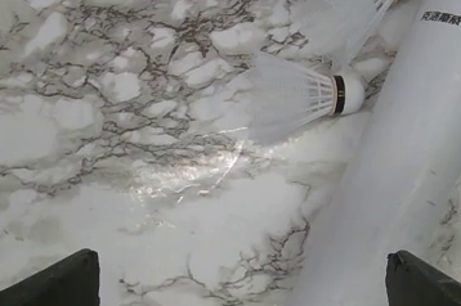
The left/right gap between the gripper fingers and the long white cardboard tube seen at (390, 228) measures 8.1cm to the right.
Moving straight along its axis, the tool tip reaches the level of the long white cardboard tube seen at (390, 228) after 9.5cm.
